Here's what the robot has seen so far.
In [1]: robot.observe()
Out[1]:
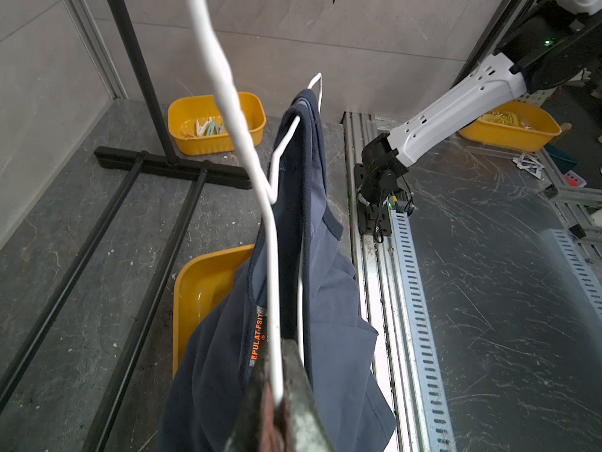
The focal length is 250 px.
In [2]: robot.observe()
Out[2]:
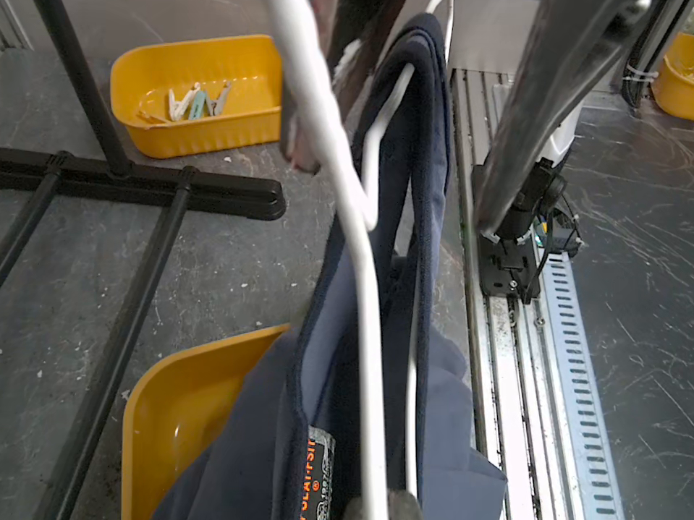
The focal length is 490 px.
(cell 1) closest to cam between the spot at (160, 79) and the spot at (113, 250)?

The spot at (113, 250)

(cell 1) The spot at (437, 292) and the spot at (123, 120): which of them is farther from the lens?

The spot at (123, 120)

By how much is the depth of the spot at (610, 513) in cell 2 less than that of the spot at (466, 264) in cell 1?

13.1cm

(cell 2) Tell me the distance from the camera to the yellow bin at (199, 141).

Around 65.9cm

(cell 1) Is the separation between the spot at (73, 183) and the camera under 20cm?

Nope

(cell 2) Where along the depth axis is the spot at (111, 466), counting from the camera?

Around 46.1cm

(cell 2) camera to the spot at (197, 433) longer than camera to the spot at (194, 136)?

Nope

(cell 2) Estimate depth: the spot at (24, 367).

Around 51.1cm

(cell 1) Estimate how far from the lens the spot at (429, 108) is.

Around 45.7cm

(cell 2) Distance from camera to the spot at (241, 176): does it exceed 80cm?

Nope

